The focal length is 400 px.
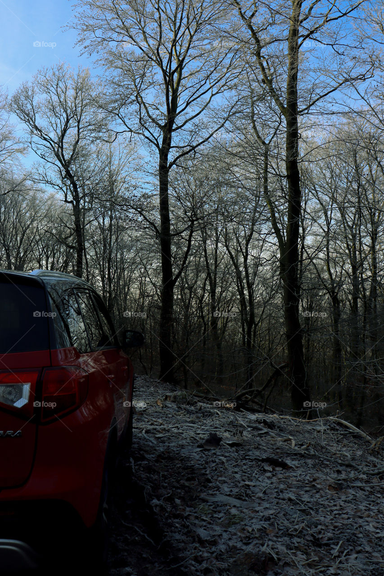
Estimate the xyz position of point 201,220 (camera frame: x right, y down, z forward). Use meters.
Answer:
(0.33, -2.49, 14.78)

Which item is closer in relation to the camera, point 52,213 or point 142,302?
point 142,302

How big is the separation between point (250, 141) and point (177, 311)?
22.1 ft

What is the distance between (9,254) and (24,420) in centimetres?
2996

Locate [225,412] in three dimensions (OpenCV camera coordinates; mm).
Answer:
(557, 2062, 6645)

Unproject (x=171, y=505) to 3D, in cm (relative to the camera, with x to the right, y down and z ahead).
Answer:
(-17, 177, 329)

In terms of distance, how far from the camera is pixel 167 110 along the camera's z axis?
48.0 feet

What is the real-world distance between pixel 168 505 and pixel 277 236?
1042cm

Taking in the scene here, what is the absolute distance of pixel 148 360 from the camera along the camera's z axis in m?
22.1

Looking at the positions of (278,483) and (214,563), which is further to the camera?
(278,483)

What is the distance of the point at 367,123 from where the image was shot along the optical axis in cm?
970

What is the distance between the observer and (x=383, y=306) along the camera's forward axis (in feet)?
39.3

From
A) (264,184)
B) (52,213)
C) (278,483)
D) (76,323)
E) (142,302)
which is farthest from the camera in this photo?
(52,213)

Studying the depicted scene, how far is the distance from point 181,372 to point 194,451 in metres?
11.9

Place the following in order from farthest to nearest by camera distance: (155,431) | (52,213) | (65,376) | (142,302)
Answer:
(52,213) → (142,302) → (155,431) → (65,376)

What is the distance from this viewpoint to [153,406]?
22.6 feet

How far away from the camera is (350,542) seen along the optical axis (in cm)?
273

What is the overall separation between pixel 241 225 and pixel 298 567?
9.44 m

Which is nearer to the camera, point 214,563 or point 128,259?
point 214,563

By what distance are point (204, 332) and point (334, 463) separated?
11.5 meters

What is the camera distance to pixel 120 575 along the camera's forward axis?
2414mm

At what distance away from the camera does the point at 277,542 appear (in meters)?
2.69

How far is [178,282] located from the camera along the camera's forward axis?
1762cm
